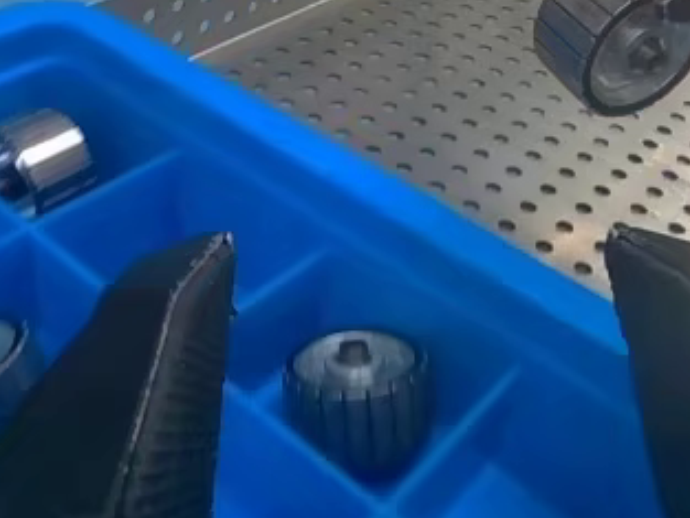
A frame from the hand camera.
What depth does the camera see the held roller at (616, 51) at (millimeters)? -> I'd estimate 182 mm.
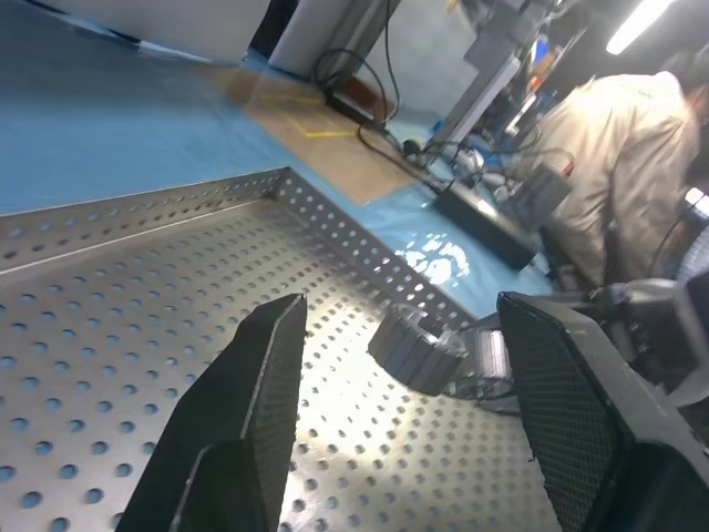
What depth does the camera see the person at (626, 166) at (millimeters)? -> I'd estimate 1103 mm.
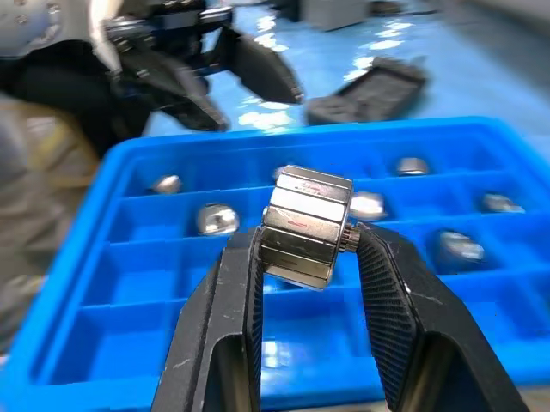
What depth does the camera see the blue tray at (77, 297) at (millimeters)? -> I'd estimate 186 mm.
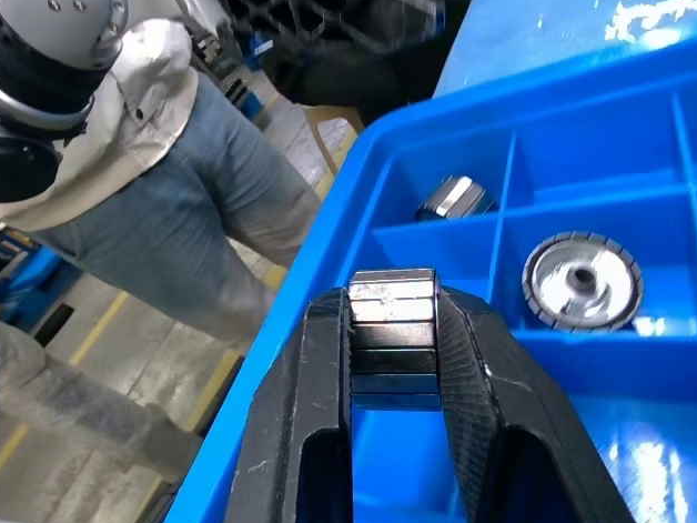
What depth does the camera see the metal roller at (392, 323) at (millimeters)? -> I'd estimate 91 mm.
